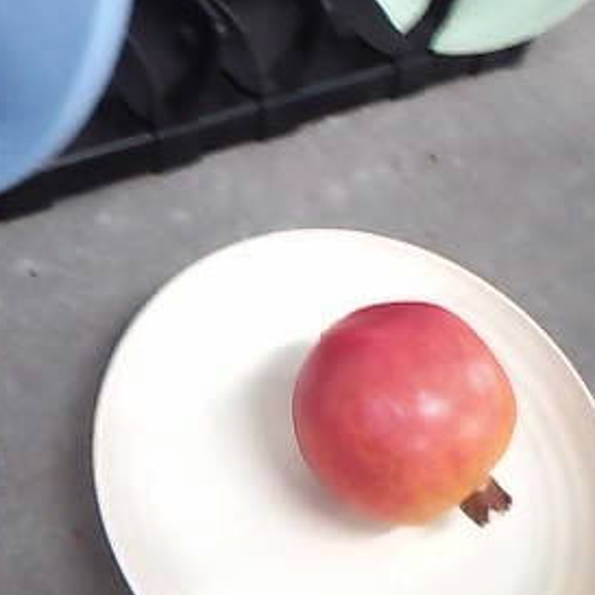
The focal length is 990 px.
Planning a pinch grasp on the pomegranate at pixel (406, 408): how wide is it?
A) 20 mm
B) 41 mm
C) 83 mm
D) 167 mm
C) 83 mm
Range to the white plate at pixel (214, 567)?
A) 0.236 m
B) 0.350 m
B) 0.350 m
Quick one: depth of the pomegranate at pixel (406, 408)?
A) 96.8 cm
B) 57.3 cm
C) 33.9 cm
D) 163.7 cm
C) 33.9 cm
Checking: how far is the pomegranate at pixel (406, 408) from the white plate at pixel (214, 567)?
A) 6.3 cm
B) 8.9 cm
B) 8.9 cm
